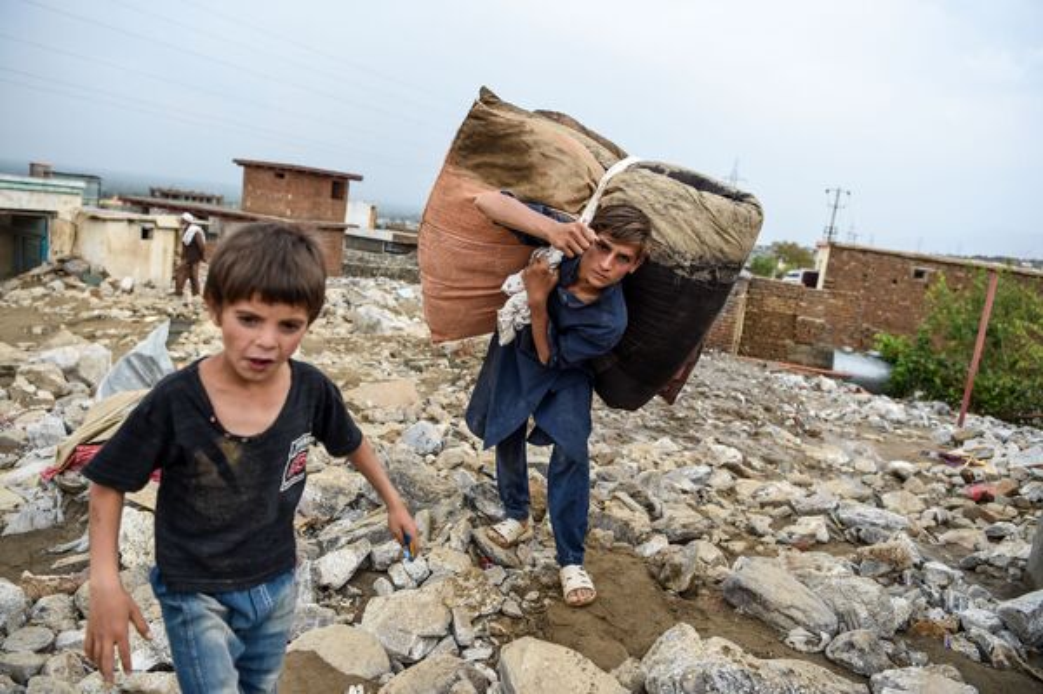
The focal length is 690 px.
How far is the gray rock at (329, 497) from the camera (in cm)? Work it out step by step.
Opposite edges: (303, 492), (361, 492)
True size ≈ 24.7 cm
Size in pixels = 361 - 303 = 58 px
Depth = focal length × true size / size in pixels = 690 × 24.7 / 58 = 293.8 cm
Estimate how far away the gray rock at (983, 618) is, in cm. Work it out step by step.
Opposite edges: (959, 617), (1001, 622)
True size ≈ 16.1 cm
Size in pixels = √((1001 - 959)² + (622 - 617)²) = 42 px
Depth = focal length × true size / size in pixels = 690 × 16.1 / 42 = 264.5 cm
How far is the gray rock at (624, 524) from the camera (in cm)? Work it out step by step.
Opposite edges: (592, 509), (646, 539)
True size ≈ 26.4 cm
Size in pixels = √((646 - 592)² + (539 - 509)²) = 62 px
Depth = focal length × true size / size in pixels = 690 × 26.4 / 62 = 293.8 cm
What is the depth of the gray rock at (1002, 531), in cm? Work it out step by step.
Opposite edges: (985, 536), (1014, 524)
True size ≈ 17.2 cm
Size in pixels = √((1014 - 985)² + (536 - 524)²) = 31 px
Depth = focal length × true size / size in pixels = 690 × 17.2 / 31 = 382.8 cm
